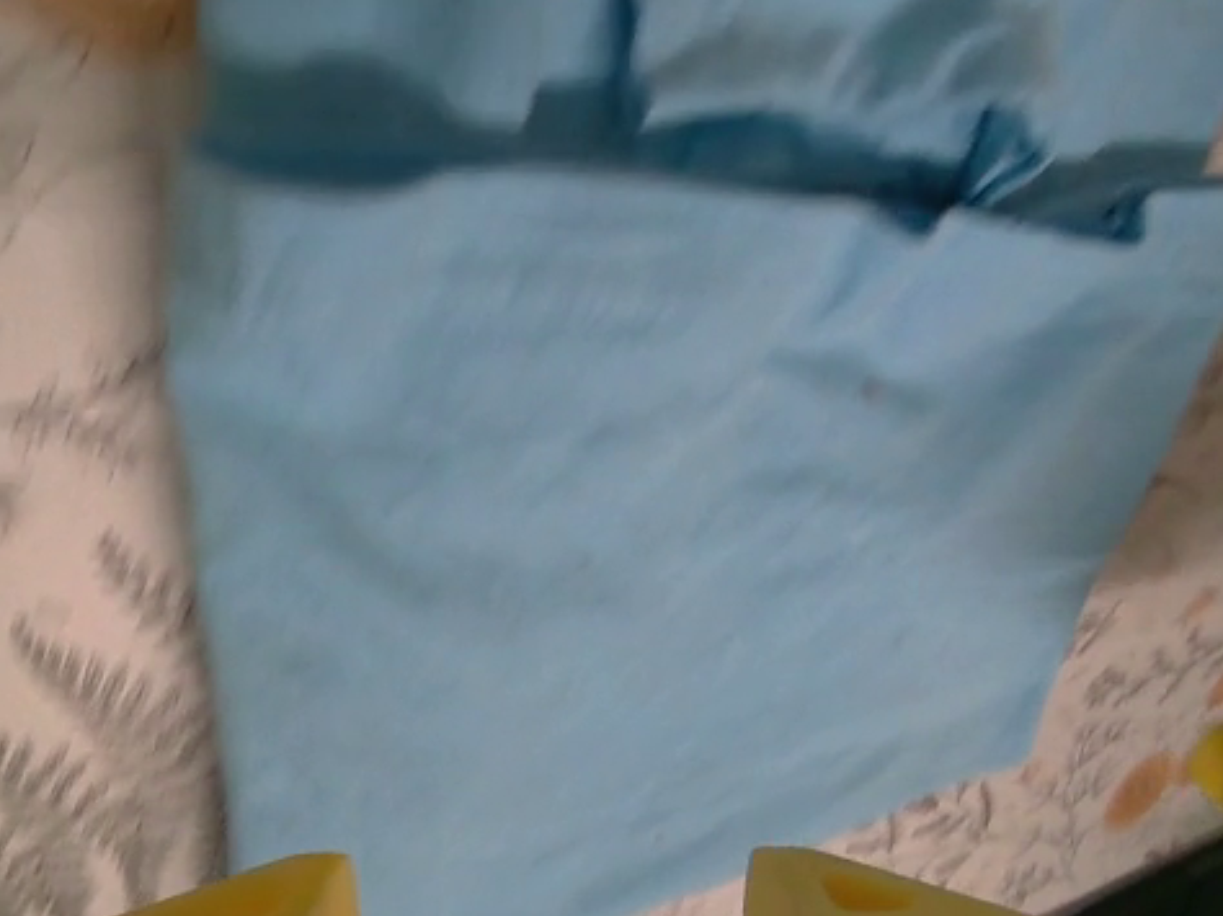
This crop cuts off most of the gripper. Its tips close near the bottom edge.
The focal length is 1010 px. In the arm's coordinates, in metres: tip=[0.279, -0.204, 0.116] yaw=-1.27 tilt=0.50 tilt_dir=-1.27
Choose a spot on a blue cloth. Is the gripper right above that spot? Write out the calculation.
Blue cloth: at (666, 496)
Spot straight below the gripper: (286, 532)
Gap right in the image ≈ 0.075 m
Gap up in the image ≈ -0.011 m (measured in the arm's xy plane; from this camera angle, the point appears above the landing spot)
Image right, in the arm's axes = (cos(yaw), sin(yaw)) = (cos(-1.27), sin(-1.27)) = (0.296, -0.955)
Image up, in the arm's axes = (-sin(yaw), cos(yaw)) = (0.955, 0.296)
Move = gap right × image right + gap up × image up = 0.075 × (0.296, -0.955) + (-0.011) × (0.955, 0.296) = (0.012, -0.075) m
Target = tip + move = (0.279, -0.204) + (0.012, -0.075) = (0.291, -0.279) m
Length of the move = √(0.012² + (-0.075)²) = 0.076 m
Lined up (within 0.02 m)? 0.076 ≥ 0.02, so no
